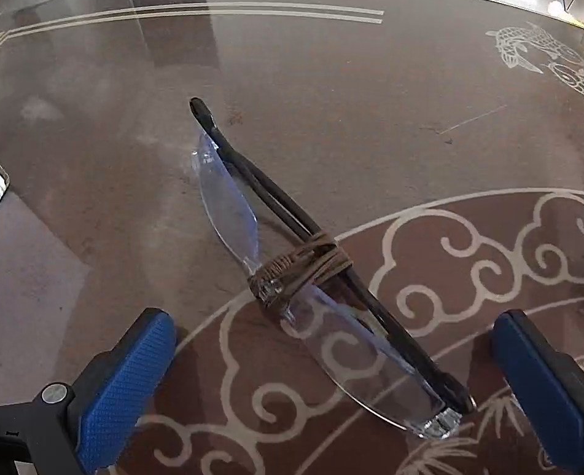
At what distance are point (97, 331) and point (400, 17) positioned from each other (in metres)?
0.24

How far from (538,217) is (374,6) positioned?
180mm

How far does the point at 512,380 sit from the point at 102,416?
0.351 feet

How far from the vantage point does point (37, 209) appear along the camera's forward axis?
6.04 inches

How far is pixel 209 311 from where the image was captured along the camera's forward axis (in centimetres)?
12.3

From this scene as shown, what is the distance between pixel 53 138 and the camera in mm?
178

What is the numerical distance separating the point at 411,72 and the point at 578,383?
16.6 centimetres

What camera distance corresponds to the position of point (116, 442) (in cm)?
7.5

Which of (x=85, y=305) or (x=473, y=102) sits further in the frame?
(x=473, y=102)

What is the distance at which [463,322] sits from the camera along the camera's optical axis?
0.11 m

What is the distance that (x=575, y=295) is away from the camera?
0.360 feet

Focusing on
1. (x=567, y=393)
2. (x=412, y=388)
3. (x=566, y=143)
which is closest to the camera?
(x=567, y=393)

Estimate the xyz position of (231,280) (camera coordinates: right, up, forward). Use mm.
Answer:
(-21, -15, 128)

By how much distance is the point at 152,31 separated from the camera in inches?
8.90

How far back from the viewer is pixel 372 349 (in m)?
0.11

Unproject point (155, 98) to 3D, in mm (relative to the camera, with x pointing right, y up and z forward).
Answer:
(-74, 72, 183)

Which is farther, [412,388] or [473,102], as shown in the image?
[473,102]

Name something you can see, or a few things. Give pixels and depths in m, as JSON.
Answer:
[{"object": "glossy patterned table", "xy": [107, 121], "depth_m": 0.179}]
